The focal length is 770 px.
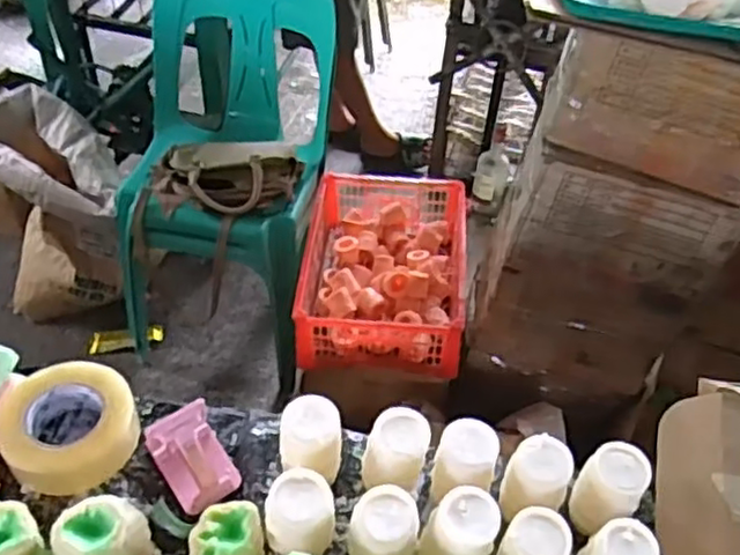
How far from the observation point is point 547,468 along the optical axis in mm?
742

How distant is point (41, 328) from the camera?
5.880ft

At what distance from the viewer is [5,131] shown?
1.651 m

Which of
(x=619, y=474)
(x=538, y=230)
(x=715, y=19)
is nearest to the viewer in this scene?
(x=619, y=474)

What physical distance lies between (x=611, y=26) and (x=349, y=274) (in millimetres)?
673

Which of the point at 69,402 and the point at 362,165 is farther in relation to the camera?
the point at 362,165

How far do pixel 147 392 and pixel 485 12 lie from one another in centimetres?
116.5

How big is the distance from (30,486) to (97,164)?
3.043ft

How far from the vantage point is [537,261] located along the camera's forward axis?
4.394 feet

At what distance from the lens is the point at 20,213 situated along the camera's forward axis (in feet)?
6.379

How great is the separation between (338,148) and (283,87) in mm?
308

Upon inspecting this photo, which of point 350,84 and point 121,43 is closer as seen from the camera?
point 350,84

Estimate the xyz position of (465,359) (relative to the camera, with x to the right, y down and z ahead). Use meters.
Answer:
(0.191, 0.163, 1.526)

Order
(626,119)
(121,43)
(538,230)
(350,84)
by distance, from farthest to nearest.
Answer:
(121,43), (350,84), (538,230), (626,119)

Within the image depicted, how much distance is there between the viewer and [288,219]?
1481mm

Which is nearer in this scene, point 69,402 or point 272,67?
point 69,402

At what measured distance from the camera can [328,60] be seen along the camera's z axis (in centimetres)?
154.0

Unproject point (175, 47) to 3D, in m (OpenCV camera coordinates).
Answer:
(-0.394, -0.465, 1.585)

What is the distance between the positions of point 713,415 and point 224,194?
0.962 metres

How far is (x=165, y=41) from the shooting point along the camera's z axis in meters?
1.580

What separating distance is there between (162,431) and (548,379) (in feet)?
3.082

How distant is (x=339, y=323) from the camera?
55.37 inches

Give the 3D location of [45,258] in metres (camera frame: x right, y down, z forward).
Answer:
(-0.715, -0.042, 1.744)
